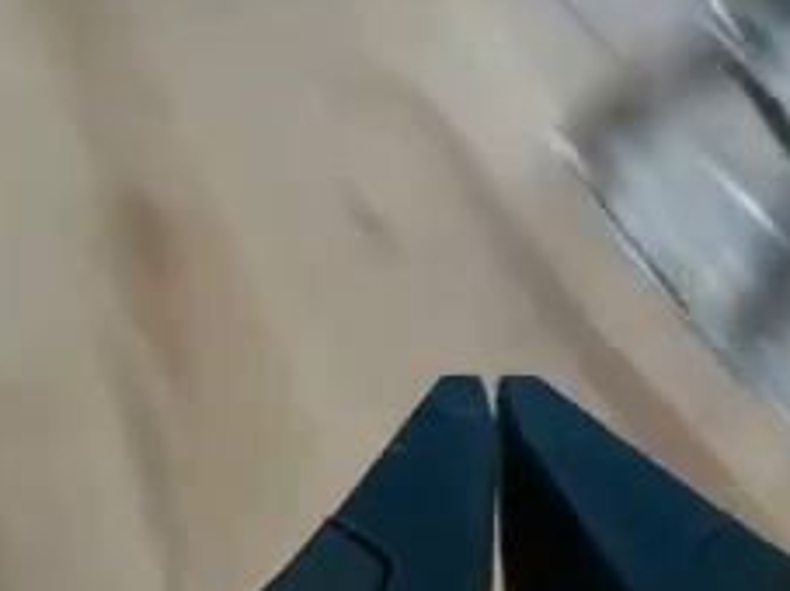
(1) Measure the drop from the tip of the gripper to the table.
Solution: The drop is 12.8 centimeters.
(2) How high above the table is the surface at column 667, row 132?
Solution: It's 2.9 centimeters up.
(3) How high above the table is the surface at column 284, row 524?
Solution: It's 0.0 centimeters up.
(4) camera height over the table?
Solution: The camera is at 20.8 centimeters.
